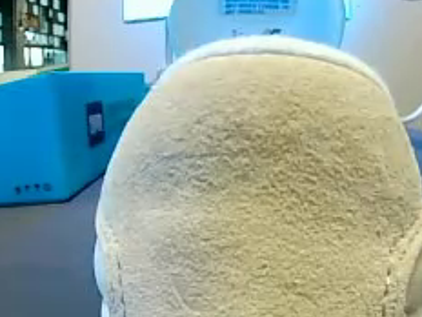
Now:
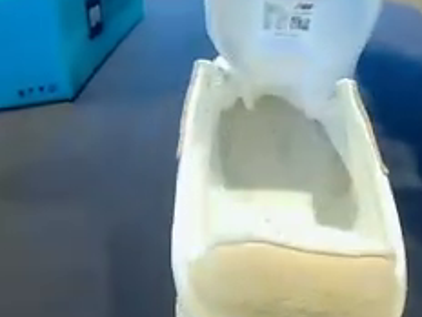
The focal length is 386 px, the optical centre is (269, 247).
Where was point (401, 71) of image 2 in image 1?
hidden
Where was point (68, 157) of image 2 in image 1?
[50, 244]
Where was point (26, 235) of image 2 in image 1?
out of view
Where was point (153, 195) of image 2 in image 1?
hidden
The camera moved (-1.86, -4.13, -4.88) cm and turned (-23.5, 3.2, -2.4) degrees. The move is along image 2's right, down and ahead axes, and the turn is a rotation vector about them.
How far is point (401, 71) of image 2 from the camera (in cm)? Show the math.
In image 1: hidden, so can't triangulate
Depth by eye ~ 46.8 cm
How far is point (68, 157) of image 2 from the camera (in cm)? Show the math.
In image 1: (50, 244)
Lens distortion: too large to triangulate
Depth by eye ~ 29.0 cm
